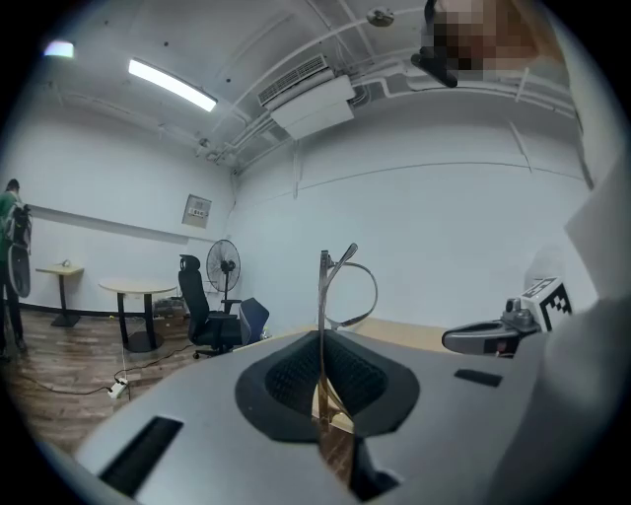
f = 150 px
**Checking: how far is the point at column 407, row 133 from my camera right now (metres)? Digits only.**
1.159

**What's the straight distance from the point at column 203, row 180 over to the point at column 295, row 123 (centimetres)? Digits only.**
203.2

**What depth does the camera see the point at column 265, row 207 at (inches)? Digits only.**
85.3

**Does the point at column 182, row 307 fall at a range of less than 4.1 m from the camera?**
yes

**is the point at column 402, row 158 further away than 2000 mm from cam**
no

